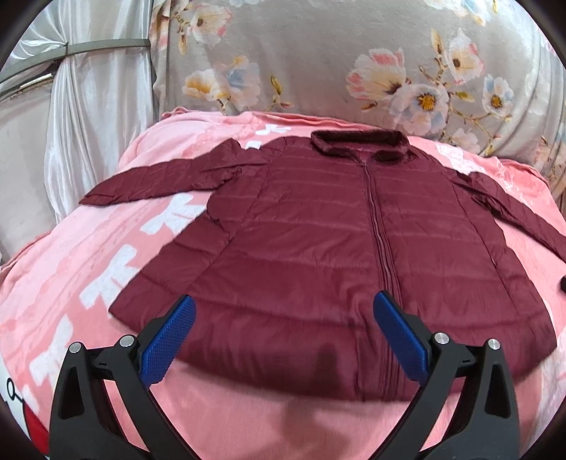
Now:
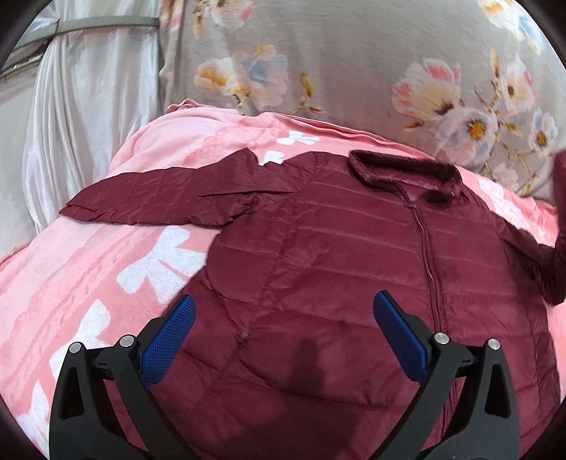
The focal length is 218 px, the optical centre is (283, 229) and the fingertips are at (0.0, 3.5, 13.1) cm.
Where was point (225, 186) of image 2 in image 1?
[217, 163]
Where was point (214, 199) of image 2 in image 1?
[210, 172]
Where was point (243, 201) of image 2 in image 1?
[230, 171]
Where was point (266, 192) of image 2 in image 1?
[247, 164]
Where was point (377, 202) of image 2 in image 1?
[334, 164]
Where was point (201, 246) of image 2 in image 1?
[202, 202]
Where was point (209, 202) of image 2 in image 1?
[206, 175]
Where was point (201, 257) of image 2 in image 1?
[203, 206]
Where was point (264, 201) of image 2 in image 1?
[245, 170]
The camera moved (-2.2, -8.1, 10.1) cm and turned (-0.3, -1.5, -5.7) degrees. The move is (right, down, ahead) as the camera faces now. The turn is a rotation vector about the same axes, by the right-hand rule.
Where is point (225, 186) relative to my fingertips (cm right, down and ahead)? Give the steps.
Match in image 1: (217, 163)
Lens distortion: too large to triangulate
Depth by eye ~ 31.0 cm
Right of the camera ~ -8.5 cm
Down from the camera ~ -6.3 cm
Offset = (right, down, depth) - fingertips = (-8.5, -6.3, 31.0) - (0.0, 3.5, 13.1) = (-8.5, -9.8, 17.9) cm
Between the fingers? no
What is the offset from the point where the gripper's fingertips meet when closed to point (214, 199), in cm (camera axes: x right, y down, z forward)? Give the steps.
Match in image 1: (210, 172)
Lens distortion: too large to triangulate
Depth by eye ~ 29.3 cm
Right of the camera ~ -9.6 cm
Down from the camera ~ -4.2 cm
Offset = (right, down, depth) - fingertips = (-9.6, -4.2, 29.3) - (0.0, 3.5, 13.1) = (-9.6, -7.7, 16.2) cm
Between the fingers? no
